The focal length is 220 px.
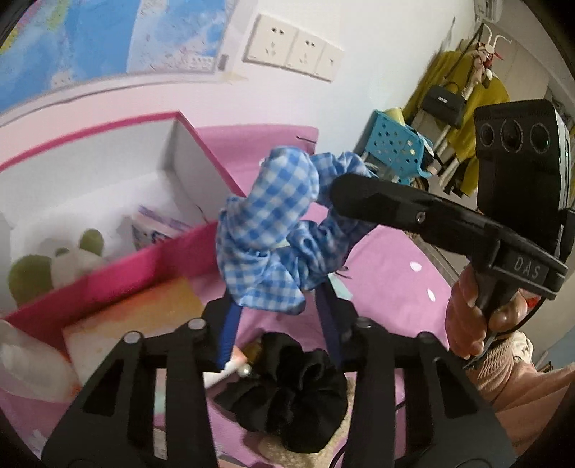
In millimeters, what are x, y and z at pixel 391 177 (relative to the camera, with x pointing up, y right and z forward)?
(183, 421, 738)

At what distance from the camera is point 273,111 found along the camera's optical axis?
1.318ft

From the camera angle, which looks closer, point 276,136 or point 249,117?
point 249,117

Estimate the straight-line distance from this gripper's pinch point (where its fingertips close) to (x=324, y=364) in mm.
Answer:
90

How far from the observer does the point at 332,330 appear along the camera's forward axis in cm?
8.0

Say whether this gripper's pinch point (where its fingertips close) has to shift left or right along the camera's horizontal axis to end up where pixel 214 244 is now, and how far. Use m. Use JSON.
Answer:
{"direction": "left", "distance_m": 0.056}

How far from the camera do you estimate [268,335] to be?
0.185 meters

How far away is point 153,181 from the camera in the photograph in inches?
10.55

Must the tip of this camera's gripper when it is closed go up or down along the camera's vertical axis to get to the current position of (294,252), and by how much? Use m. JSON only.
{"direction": "up", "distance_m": 0.023}

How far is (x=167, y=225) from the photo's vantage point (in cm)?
18.4

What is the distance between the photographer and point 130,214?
22.6cm

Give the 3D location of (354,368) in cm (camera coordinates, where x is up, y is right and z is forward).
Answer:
(-5.0, 2.7, 6.3)

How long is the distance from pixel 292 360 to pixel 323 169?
15.6cm

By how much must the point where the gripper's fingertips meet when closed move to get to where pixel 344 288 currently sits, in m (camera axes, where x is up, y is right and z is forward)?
(-0.049, 0.088, 0.150)

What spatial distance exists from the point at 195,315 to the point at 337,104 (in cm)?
58.2

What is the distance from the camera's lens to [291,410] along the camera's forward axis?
0.396 ft

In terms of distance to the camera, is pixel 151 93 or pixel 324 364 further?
pixel 151 93

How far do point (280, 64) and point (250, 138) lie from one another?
6.03 inches

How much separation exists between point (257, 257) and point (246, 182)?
0.923 feet

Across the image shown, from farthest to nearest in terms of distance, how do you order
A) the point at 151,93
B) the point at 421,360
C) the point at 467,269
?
1. the point at 151,93
2. the point at 467,269
3. the point at 421,360

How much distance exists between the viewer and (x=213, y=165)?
0.679 ft

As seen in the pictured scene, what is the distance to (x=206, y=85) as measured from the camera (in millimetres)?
272

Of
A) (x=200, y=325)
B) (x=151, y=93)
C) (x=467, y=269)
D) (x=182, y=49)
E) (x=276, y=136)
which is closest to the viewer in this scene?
(x=200, y=325)

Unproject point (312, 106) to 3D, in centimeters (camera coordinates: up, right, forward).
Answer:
(28.0, 7.8, 46.2)

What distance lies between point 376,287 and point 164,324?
0.937ft

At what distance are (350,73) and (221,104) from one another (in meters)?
0.354
